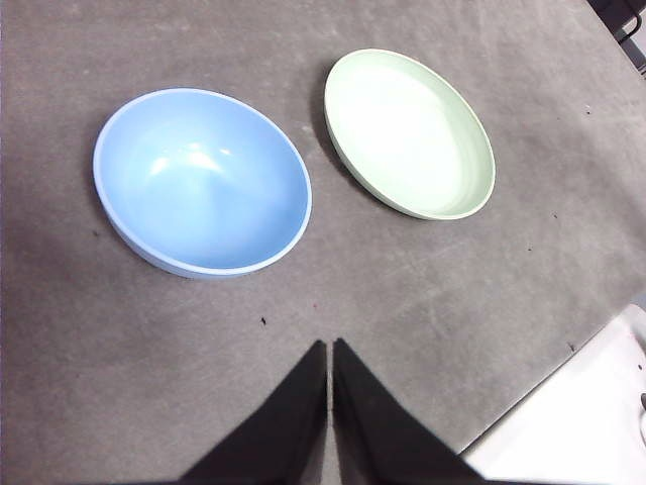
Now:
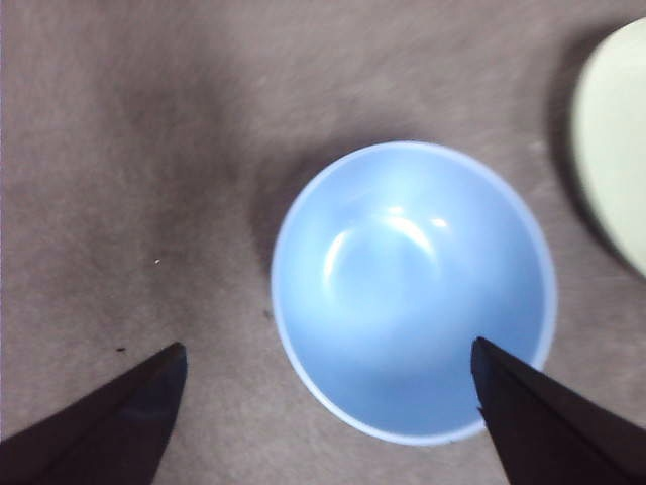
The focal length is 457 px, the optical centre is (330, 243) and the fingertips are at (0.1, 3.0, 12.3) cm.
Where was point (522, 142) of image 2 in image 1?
[295, 126]
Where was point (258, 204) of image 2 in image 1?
[85, 154]
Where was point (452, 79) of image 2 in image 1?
[240, 83]
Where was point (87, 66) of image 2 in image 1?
out of view
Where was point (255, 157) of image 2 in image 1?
[82, 122]
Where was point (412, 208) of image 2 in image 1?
[208, 143]
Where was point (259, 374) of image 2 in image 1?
[91, 278]
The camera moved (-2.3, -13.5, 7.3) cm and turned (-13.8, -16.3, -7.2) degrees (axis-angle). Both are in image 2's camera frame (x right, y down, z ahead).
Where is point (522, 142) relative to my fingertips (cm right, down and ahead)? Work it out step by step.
In image 1: (295, 126)
Lens distortion: small
With the camera's turn undone = (295, 126) rotated by (13.8, 16.3, 7.2) degrees = (455, -2)
Shift in y = -2 - 142 = -144 px
Pixels from centre = -2 - 243 = -245 px
Depth = (focal length × move down - pixels from centre × move ahead) / shift = (457 × (-13.5) - (-245) × 7.3) / (-144) = (-6169.5 - (-1788.5)) / (-144) = -4381 / (-144) = 30.4 cm
Right of the camera = (x - centre x) × depth / focal length = (522 - 330) × 30.4 / 457 = 12.8 cm
Down from the camera = (y - centre y) × depth / focal length = (142 - 243) × 30.4 / 457 = -6.7 cm
From the fingertips = (right, down, depth) - fingertips = (12.8, -6.7, 30.4) - (0.1, 3.0, 12.3) = (12.7, -9.7, 18.1) cm
Between the fingers? no
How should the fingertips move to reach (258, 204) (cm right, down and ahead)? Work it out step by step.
In image 1: (85, 154)
Lens distortion: small
With the camera's turn undone = (85, 154) rotated by (13.8, 16.3, 7.2) degrees = (240, 25)
Shift in y = 25 - 204 = -179 px
Pixels from centre = 25 - 243 = -218 px
Depth = (focal length × move down - pixels from centre × move ahead) / shift = (457 × (-13.5) - (-218) × 7.3) / (-179) = (-6169.5 - (-1591.4)) / (-179) = -4578.1 / (-179) = 25.6 cm
Right of the camera = (x - centre x) × depth / focal length = (258 - 330) × 25.6 / 457 = -4.0 cm
Down from the camera = (y - centre y) × depth / focal length = (204 - 243) × 25.6 / 457 = -2.2 cm
From the fingertips = (right, down, depth) - fingertips = (-4.0, -2.2, 25.6) - (0.1, 3.0, 12.3) = (-4.1, -5.2, 13.3) cm
Between the fingers? no
